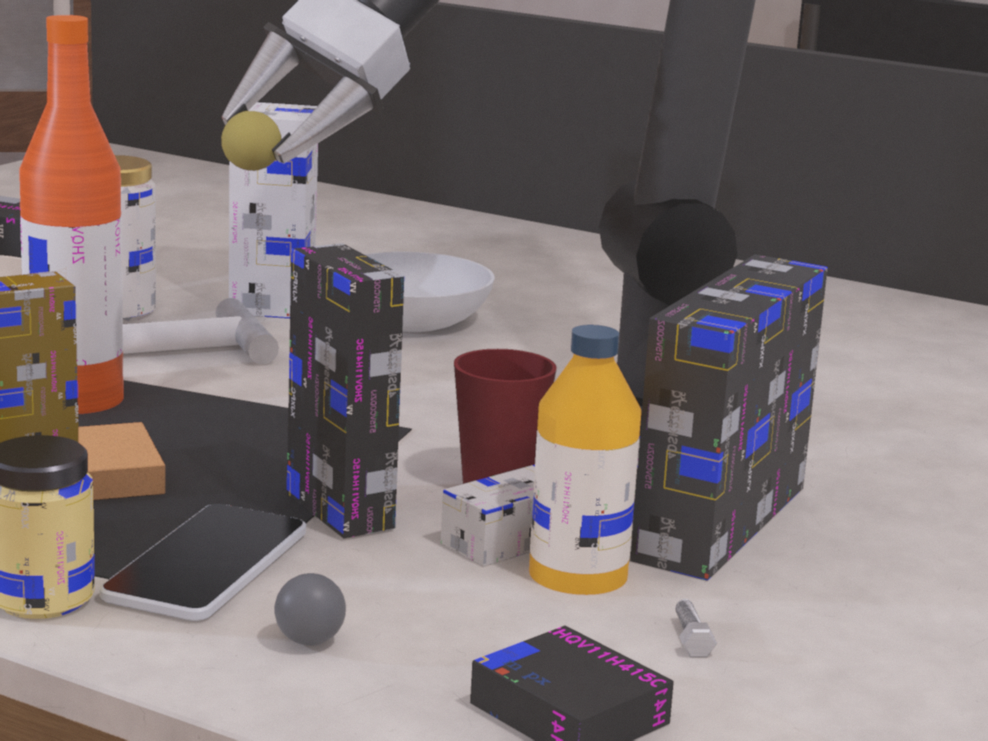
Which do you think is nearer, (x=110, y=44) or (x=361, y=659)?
(x=361, y=659)

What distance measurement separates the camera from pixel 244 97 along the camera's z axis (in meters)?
1.380

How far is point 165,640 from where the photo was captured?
1143 mm

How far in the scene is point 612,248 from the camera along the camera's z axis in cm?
148.8

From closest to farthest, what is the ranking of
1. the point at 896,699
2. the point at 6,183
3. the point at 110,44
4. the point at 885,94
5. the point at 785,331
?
the point at 896,699 < the point at 785,331 < the point at 885,94 < the point at 6,183 < the point at 110,44

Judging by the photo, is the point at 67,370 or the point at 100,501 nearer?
the point at 67,370

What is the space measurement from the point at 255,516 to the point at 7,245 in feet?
1.940

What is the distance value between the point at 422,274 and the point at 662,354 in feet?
2.043

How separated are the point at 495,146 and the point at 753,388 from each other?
93.2 cm

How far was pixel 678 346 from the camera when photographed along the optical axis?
122.5 centimetres

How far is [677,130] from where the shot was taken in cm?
142.8

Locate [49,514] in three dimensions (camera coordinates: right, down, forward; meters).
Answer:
(-0.263, 0.086, 1.135)

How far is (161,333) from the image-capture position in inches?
64.22

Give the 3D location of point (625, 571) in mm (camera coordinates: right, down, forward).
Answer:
(85, 131, 1246)

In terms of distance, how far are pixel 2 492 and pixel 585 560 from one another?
1.196 ft

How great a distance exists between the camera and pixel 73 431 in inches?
48.91

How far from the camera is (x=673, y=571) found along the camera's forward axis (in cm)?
127.0
